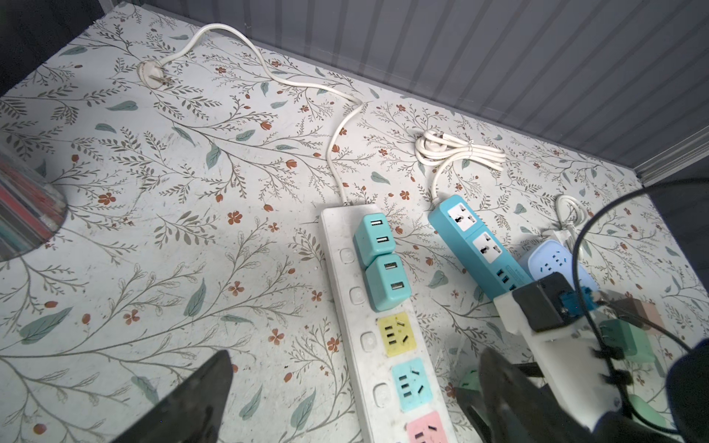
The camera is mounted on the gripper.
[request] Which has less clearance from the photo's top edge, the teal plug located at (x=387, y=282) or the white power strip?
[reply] the teal plug
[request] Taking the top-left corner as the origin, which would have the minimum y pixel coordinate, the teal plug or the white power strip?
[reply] the teal plug
